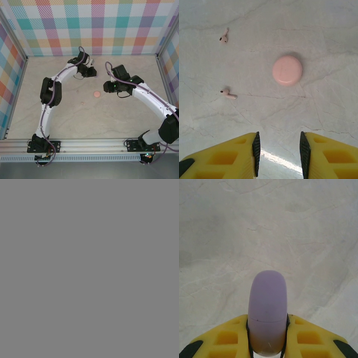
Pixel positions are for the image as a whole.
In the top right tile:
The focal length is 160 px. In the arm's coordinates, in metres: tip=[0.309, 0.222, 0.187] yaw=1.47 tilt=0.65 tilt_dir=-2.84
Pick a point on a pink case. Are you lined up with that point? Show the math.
Pink case: at (287, 70)
Spot straight below the gripper: (310, 114)
Error right in the image ≈ -0.032 m
Error up in the image ≈ 0.070 m
Image right, in the arm's axes = (cos(yaw), sin(yaw)) = (cos(1.47), sin(1.47)) = (0.101, 0.995)
Image up, in the arm's axes = (-sin(yaw), cos(yaw)) = (-0.995, 0.101)
Move = error right × image right + error up × image up = -0.032 × (0.101, 0.995) + 0.070 × (-0.995, 0.101) = (-0.073, -0.025) m
Goal = tip + move = (0.309, 0.222) + (-0.073, -0.025) = (0.236, 0.197) m
Length of the move = √((-0.073)² + (-0.025)²) = 0.077 m
Lined up (within 0.02 m)? 0.077 ≥ 0.02, so no
